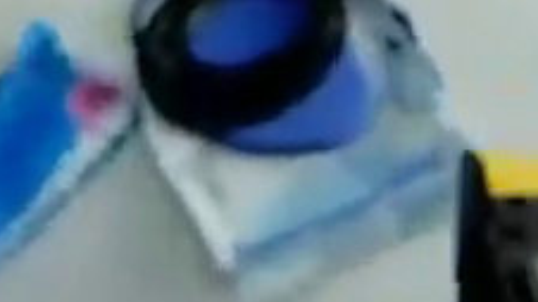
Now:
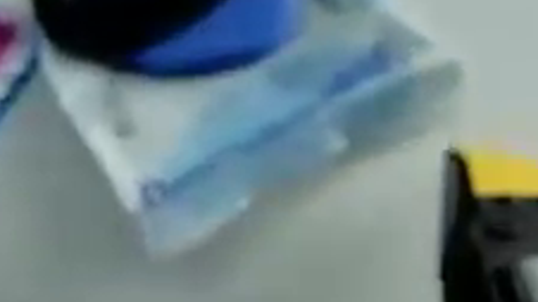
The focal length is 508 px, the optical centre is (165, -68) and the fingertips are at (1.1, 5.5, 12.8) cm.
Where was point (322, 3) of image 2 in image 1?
[395, 103]
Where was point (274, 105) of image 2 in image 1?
[349, 189]
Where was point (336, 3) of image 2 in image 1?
[406, 104]
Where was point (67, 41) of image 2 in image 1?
[169, 111]
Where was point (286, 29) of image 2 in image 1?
[363, 123]
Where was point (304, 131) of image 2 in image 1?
[372, 215]
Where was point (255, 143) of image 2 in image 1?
[331, 221]
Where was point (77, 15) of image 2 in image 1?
[176, 87]
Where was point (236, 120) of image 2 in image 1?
[316, 198]
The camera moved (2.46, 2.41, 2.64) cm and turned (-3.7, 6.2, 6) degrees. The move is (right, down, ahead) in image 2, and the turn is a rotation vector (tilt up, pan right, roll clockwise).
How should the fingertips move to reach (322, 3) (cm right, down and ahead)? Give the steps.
Same point in image 1: (395, 103)
Lens distortion: too large to triangulate
Depth by eye ~ 17.0 cm
Right of the camera ~ 5.5 cm
Down from the camera ~ 2.5 cm
From the fingertips = (right, down, depth) - fingertips = (5.5, 2.5, 17.0) - (1.1, 5.5, 12.8) = (4.4, -3.0, 4.2) cm
If I closed now, would that point be between the fingertips? no
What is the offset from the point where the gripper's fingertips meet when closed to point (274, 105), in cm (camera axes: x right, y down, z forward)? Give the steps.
Same point in image 1: (349, 189)
Lens distortion: too large to triangulate
Depth by eye ~ 14.8 cm
Right of the camera ~ 3.4 cm
Down from the camera ~ 5.4 cm
From the fingertips = (right, down, depth) - fingertips = (3.4, 5.4, 14.8) - (1.1, 5.5, 12.8) = (2.3, -0.1, 2.0) cm
If I closed now, would that point be between the fingertips? no
